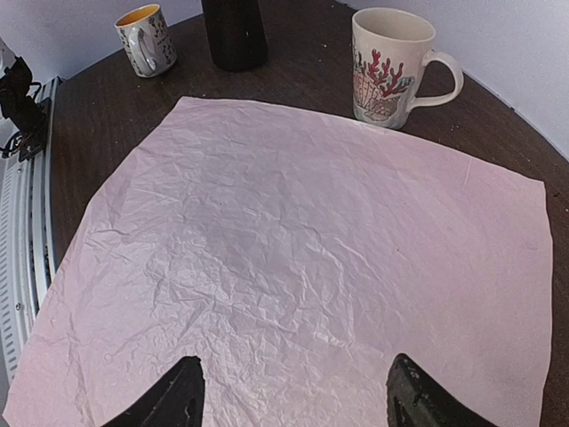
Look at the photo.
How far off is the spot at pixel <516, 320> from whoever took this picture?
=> Roughly 9.1 inches from the viewpoint.
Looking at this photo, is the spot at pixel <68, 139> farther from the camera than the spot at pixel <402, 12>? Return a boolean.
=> true
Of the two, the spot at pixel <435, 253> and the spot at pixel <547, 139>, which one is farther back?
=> My answer is the spot at pixel <547, 139>.
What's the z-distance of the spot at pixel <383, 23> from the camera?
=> 11.8 inches.
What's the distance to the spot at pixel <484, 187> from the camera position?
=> Looks like 12.3 inches.
